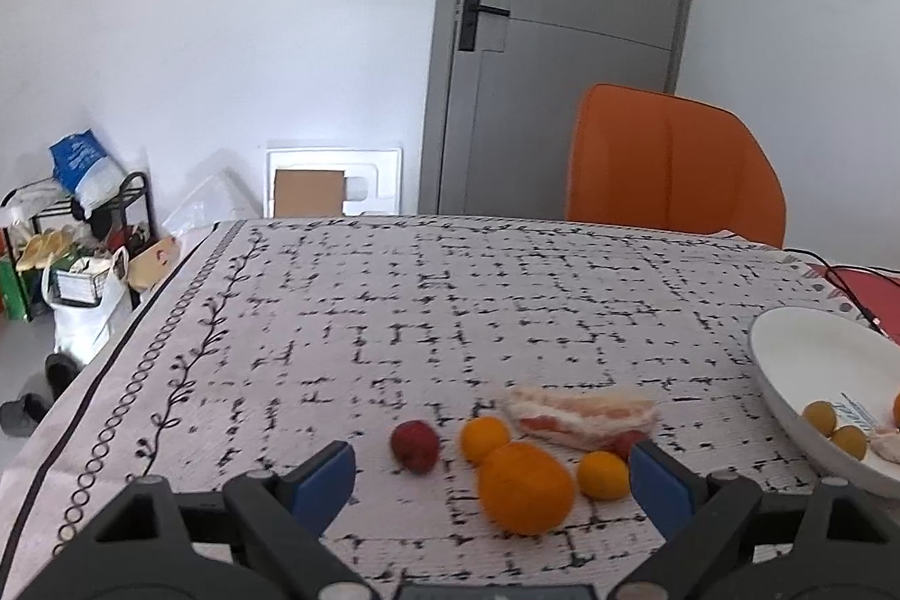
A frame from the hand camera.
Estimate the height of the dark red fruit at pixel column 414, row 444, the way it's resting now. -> 1.8 cm
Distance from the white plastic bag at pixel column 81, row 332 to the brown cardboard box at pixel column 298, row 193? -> 86.1 cm
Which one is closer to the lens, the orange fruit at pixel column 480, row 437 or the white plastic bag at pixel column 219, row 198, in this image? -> the orange fruit
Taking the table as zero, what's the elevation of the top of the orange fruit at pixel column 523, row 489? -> 3.0 cm
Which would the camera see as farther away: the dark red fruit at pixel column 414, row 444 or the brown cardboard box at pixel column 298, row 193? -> the brown cardboard box
